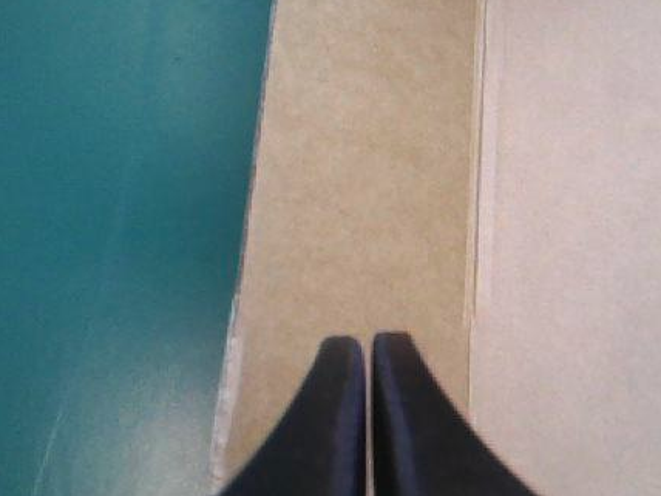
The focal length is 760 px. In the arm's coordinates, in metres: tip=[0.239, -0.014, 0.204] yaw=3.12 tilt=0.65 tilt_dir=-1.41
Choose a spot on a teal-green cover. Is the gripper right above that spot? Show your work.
Teal-green cover: at (73, 8)
Where the gripper would land: (426, 395)
Error right in the image ≈ -0.137 m
Error up in the image ≈ 0.160 m
Image right, in the arm's axes = (cos(yaw), sin(yaw)) = (cos(3.12), sin(3.12)) = (-1.000, 0.022)
Image up, in the arm's axes = (-sin(yaw), cos(yaw)) = (-0.022, -1.000)
Move = error right × image right + error up × image up = -0.137 × (-1.000, 0.022) + 0.160 × (-0.022, -1.000) = (0.133, -0.163) m
New position = tip + move = (0.239, -0.014) + (0.133, -0.163) = (0.372, -0.177) m
Distance to move = √(0.133² + (-0.163)²) = 0.210 m
Lined up (within 0.02 m)? 0.210 ≥ 0.02, so no
